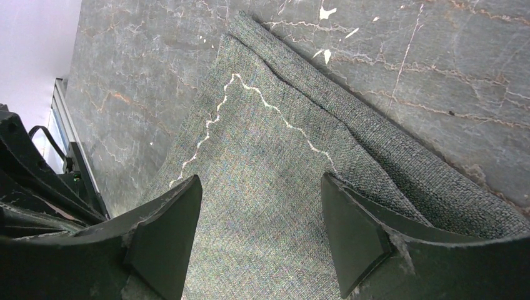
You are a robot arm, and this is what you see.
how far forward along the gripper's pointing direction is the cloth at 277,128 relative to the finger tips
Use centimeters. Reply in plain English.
3.8cm ahead.
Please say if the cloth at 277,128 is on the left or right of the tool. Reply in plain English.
The answer is right.
